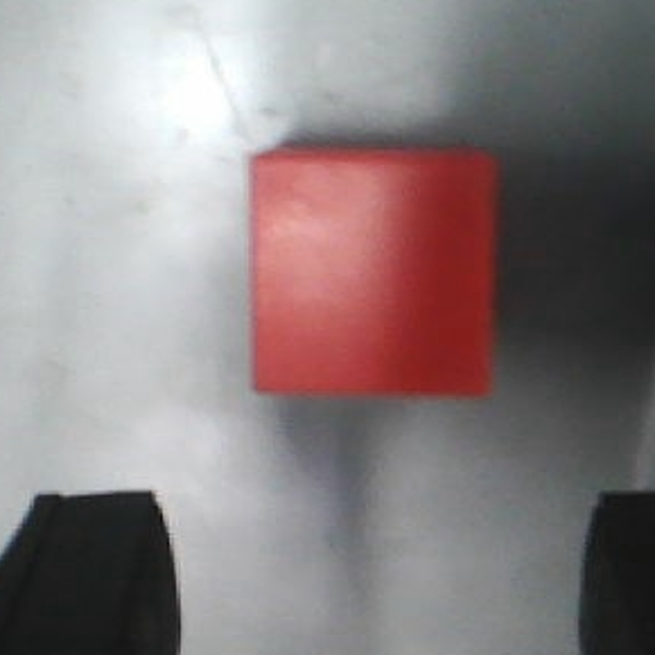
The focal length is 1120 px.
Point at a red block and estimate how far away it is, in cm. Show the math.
Position in the image: (373, 242)
Opposite edges: (373, 150), (373, 394)
Span in pixels = 394 - 150 = 244 px
Real span ≈ 3.6 cm
Depth = focal length * real span / span in pixels = 1120 * 3.6 / 244 = 16.5 cm
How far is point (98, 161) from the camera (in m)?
0.19
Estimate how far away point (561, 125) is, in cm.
18.9
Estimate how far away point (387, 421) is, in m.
0.20
